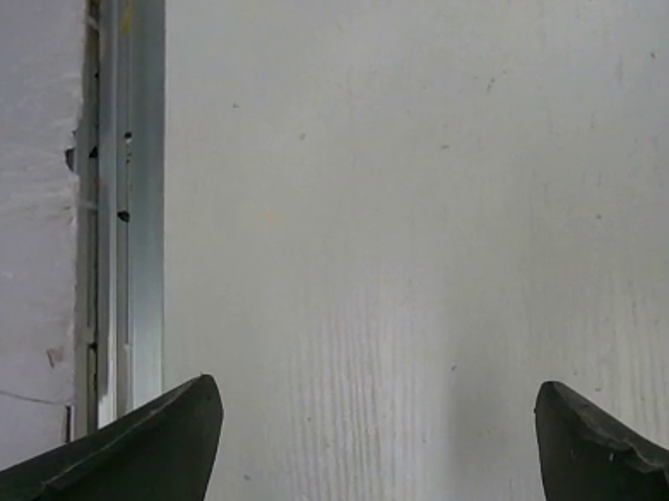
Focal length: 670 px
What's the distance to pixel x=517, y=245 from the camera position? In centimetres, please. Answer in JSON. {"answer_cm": 27.7}
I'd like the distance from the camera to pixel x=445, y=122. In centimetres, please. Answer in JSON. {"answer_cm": 29.7}
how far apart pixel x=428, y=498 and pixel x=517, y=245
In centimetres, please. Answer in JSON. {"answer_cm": 11.2}
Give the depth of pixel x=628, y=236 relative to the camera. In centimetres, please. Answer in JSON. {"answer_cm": 26.4}
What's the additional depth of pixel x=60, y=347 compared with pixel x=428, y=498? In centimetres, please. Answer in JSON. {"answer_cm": 6.1}
